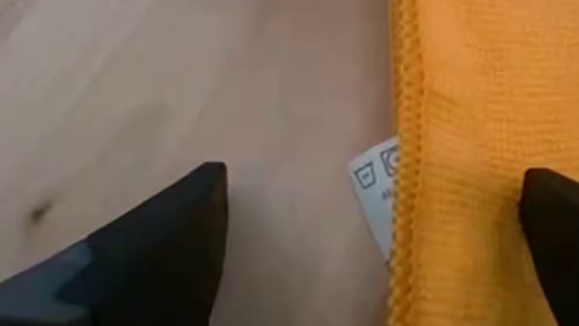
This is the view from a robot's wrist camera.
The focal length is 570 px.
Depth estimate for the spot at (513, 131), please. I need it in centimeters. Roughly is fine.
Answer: around 11 centimeters
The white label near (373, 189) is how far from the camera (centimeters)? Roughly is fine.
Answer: around 11 centimeters
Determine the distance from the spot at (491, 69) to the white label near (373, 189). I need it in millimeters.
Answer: around 35 millimeters
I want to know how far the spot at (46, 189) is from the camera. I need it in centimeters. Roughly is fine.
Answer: around 11 centimeters
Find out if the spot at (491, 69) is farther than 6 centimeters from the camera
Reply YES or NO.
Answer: YES
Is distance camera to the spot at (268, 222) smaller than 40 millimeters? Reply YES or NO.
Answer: NO
